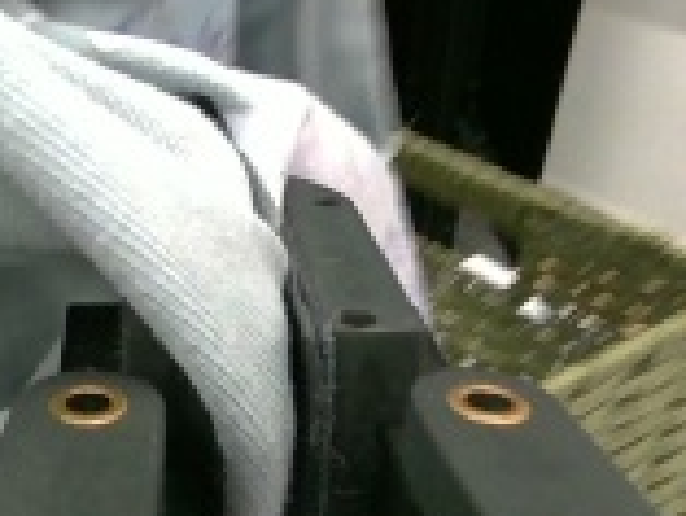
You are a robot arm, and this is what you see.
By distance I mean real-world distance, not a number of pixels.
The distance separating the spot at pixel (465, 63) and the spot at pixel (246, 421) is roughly 147 cm.
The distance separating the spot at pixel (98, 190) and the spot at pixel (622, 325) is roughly 30 cm.
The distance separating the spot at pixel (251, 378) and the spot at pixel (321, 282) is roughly 1 cm.
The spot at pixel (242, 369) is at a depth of 8 cm.
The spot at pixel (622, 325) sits 35 cm from the camera.
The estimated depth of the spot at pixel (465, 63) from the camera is 150 cm.
